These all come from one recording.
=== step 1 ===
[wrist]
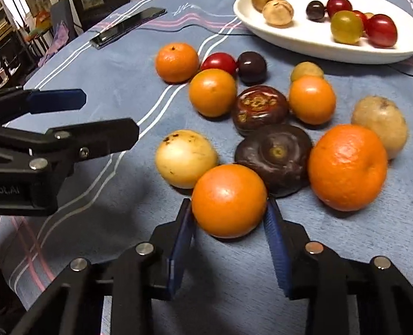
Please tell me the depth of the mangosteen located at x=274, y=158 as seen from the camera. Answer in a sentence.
The estimated depth of the mangosteen located at x=274, y=158 from the camera is 4.9in.
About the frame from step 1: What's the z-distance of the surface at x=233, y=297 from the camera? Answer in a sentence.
The distance between the lens and the surface at x=233, y=297 is 4.2in.
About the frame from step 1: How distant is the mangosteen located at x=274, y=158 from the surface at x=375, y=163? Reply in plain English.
Straight-line distance, the surface at x=375, y=163 to the mangosteen located at x=274, y=158: 2.2in.
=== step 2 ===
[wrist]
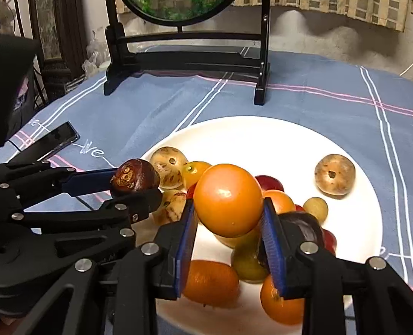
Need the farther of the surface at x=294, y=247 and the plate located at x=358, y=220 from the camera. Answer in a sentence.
When the surface at x=294, y=247 and the plate located at x=358, y=220 are compared by camera distance, the farther is the plate located at x=358, y=220.
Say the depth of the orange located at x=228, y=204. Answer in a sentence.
In camera coordinates, the orange located at x=228, y=204 has a depth of 3.9in.
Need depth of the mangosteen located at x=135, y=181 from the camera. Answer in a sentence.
The mangosteen located at x=135, y=181 sits 6.6in from the camera.
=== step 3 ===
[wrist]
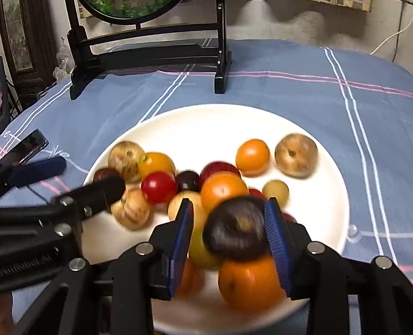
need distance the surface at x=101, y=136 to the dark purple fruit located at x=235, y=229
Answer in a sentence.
In the real scene, the surface at x=101, y=136 and the dark purple fruit located at x=235, y=229 are separated by 10.8in, point to point.
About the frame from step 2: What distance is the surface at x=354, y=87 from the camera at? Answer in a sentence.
Seen from the camera, the surface at x=354, y=87 lies at a depth of 14.3in.
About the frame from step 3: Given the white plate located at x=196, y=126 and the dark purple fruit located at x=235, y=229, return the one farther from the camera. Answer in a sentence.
Checking the white plate located at x=196, y=126 against the dark purple fruit located at x=235, y=229, the farther from the camera turns out to be the white plate.
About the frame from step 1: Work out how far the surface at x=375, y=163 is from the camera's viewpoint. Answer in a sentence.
The depth at the surface at x=375, y=163 is 3.6in.
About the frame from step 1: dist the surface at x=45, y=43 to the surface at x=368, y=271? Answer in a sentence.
distance from the surface at x=45, y=43 to the surface at x=368, y=271 is roughly 133.5in
